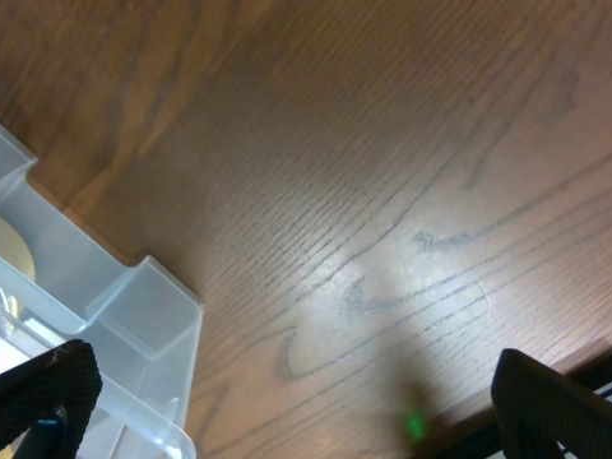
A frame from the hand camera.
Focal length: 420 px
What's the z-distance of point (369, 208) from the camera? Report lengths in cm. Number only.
30.0
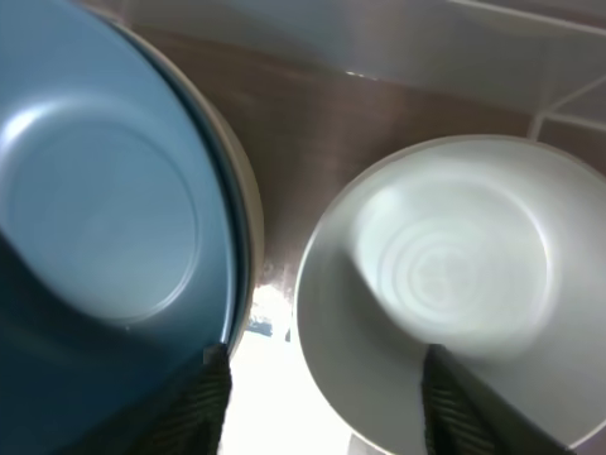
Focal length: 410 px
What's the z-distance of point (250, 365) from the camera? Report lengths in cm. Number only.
22.7
